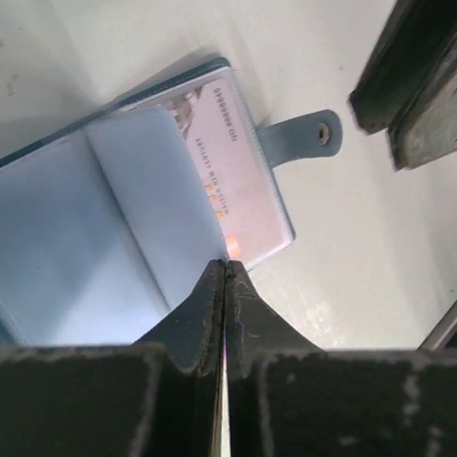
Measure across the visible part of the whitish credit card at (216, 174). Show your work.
Actual size: about 9.2 cm
Opposite edges: (180, 85), (254, 265)
Apparent size = sqrt((254 - 180)^2 + (265 - 85)^2) = 195 px
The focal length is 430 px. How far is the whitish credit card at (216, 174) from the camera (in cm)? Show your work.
Depth = focal length * actual size / apparent size = 430 * 9.2 / 195 = 20.3 cm
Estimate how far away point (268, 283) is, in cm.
24.0
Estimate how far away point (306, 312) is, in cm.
25.9
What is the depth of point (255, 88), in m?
0.220
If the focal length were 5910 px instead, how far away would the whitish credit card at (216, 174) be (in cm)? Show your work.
Depth = focal length * actual size / apparent size = 5910 * 9.2 / 195 = 278.8 cm
